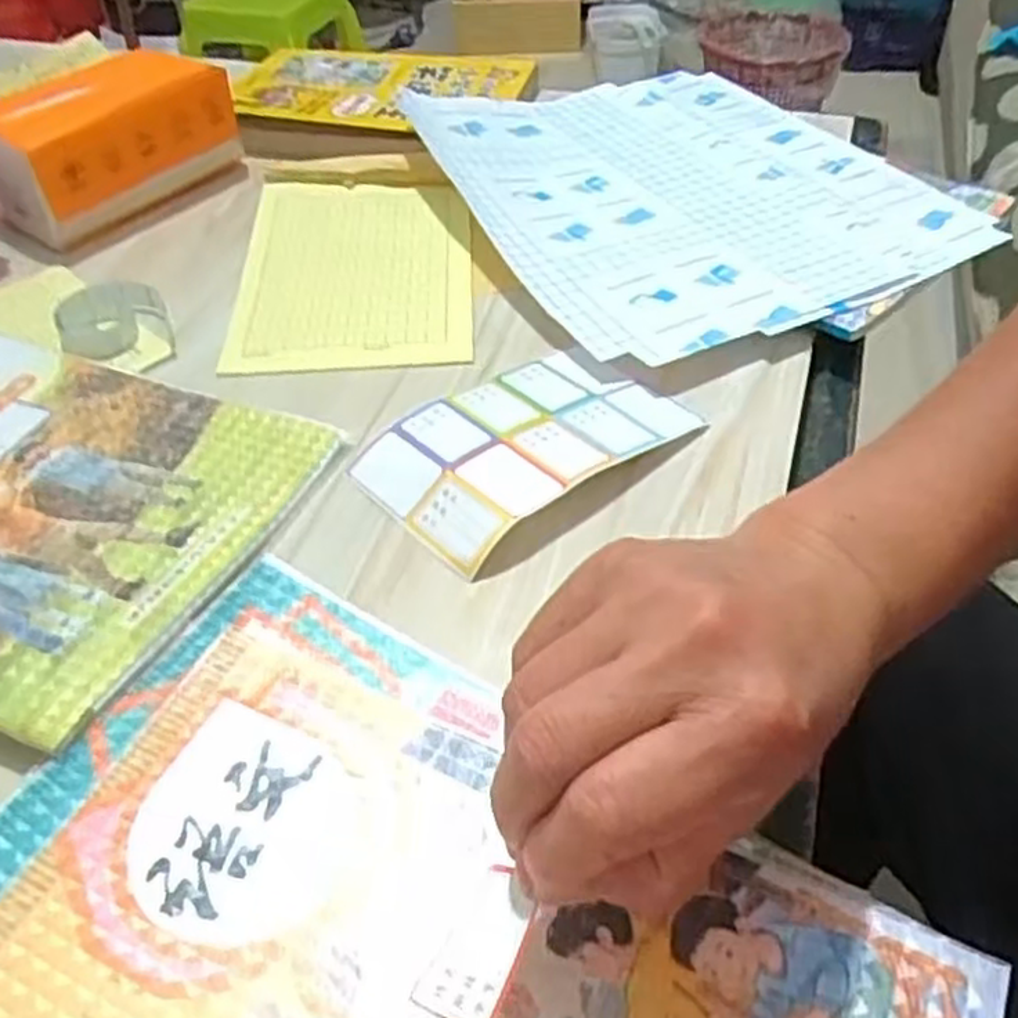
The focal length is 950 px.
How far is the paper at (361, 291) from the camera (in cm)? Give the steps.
Edge pixels: (234, 302), (473, 302)
Real size ≈ 13.6 cm
Apparent size = 473 - 234 = 239 px
Depth = focal length * real size / apparent size = 950 * 13.6 / 239 = 54.1 cm
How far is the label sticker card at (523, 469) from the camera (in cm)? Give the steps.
Edge pixels: (352, 476), (705, 426)
Real size ≈ 16.0 cm
Apparent size = sqrt((705 - 352)^2 + (476 - 426)^2) = 357 px
Depth = focal length * real size / apparent size = 950 * 16.0 / 357 = 42.6 cm
